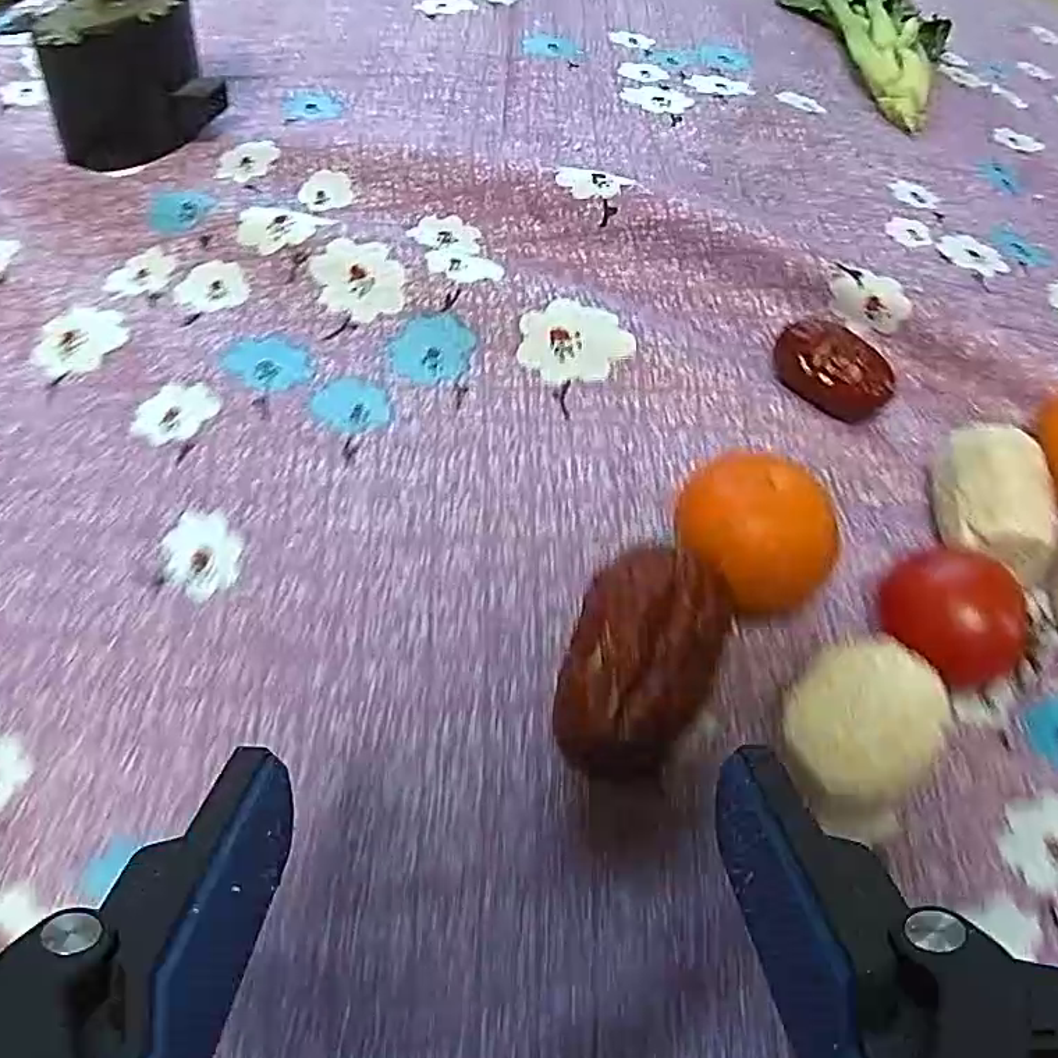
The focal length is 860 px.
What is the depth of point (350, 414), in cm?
19.5
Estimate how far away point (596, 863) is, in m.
0.142
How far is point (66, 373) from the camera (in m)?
0.198
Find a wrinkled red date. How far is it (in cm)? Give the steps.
Position in the image: (649, 635)
Edge pixels: (604, 778), (677, 550)
Span in pixels = √((677 − 604)² + (778 − 550)²) = 239 px
Real span ≈ 4.2 cm
Depth = focal length × real span ÷ span in pixels = 860 × 4.2 ÷ 239 = 15.1 cm
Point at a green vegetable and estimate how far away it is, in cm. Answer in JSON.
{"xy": [888, 38], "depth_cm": 30.8}
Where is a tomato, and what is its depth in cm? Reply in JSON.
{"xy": [950, 603], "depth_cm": 14.9}
